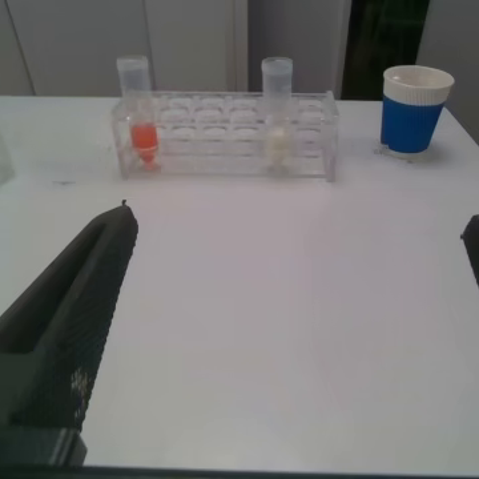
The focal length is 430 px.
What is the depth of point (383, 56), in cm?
255.5
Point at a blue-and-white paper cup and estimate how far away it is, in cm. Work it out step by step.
Position in the image: (417, 85)
Endpoints: (414, 151), (419, 65)
Apparent span = sqrt((419 - 414)^2 + (151 - 65)^2) = 86 px
Physical span ≈ 10.3 cm
Depth = focal length * physical span / apparent span = 430 * 10.3 / 86 = 51.5 cm
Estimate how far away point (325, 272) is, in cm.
36.6
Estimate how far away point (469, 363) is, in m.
0.30
